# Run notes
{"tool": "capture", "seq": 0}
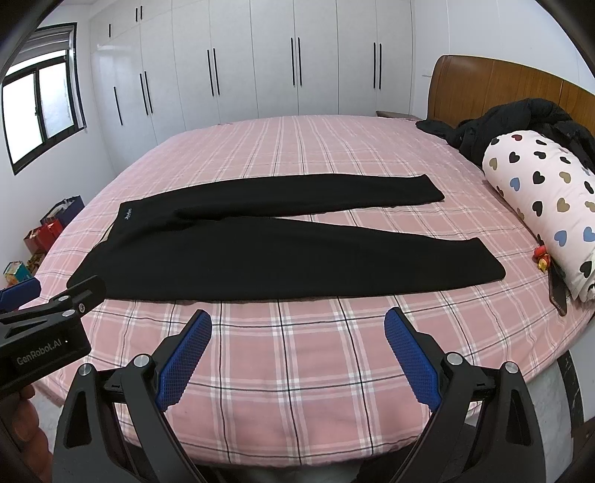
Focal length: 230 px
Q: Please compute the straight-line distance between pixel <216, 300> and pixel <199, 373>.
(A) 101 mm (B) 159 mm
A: A
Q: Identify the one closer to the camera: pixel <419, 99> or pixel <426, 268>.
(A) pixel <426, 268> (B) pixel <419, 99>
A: A
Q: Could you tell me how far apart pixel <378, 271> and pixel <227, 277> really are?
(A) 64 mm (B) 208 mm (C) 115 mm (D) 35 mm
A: B
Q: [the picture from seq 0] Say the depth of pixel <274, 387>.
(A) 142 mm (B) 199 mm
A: B
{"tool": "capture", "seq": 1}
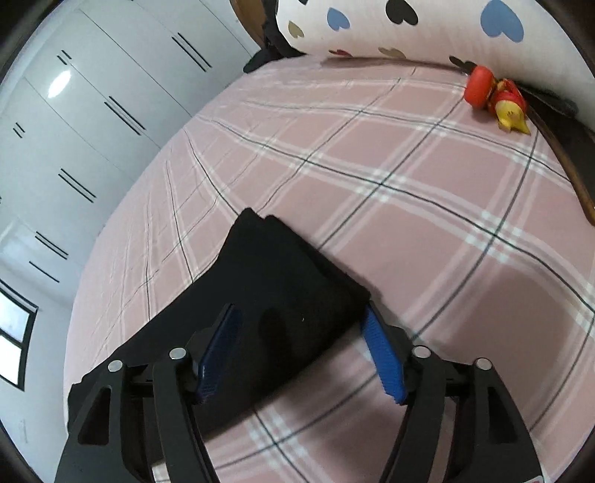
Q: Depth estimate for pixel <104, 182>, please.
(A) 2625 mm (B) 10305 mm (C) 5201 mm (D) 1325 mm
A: D
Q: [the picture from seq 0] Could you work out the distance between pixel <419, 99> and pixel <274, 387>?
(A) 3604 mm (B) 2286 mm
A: B
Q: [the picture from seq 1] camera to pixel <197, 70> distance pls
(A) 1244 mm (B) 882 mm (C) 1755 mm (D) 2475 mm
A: A
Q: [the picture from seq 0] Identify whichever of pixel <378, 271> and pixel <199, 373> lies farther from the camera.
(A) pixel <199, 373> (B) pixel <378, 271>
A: B
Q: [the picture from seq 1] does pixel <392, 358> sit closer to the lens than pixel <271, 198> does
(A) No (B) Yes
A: B
